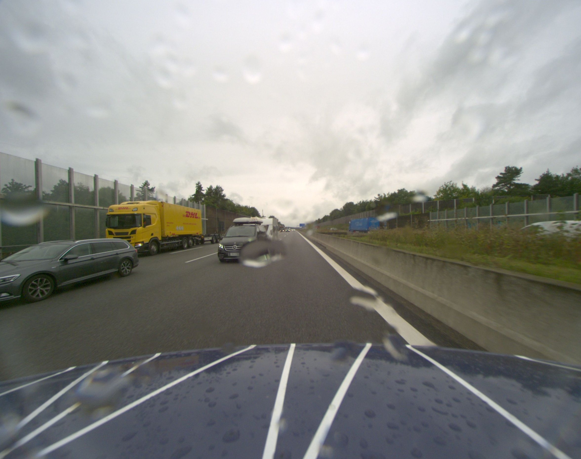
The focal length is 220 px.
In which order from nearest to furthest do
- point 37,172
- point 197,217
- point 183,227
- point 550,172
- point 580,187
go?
1. point 37,172
2. point 183,227
3. point 197,217
4. point 580,187
5. point 550,172

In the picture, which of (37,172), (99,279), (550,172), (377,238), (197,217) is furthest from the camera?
(550,172)

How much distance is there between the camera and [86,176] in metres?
17.5

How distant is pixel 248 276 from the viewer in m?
8.07

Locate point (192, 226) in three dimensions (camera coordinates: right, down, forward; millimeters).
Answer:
(-9617, -322, 22239)

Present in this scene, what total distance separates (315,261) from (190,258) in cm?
832

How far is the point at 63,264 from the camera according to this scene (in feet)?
20.5

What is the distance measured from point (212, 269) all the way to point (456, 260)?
8.58 metres

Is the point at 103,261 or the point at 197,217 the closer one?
the point at 103,261

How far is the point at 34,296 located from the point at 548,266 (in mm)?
10849

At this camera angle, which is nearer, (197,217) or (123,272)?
(123,272)

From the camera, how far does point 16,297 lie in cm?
526

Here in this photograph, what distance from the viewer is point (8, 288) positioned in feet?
16.9

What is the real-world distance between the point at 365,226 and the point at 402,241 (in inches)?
1685

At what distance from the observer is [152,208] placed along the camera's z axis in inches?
641

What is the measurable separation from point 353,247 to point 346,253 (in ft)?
3.38

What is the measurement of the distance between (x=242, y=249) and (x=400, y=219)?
47.1 metres

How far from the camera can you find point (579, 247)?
3825 mm

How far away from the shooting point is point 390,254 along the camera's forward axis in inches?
230

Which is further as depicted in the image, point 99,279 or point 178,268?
point 178,268

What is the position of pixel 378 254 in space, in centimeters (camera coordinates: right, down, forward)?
(249, 71, 628)

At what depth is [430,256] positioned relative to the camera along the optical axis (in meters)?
5.86

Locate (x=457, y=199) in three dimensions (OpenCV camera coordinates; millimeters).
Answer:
(46147, -8233, 61312)
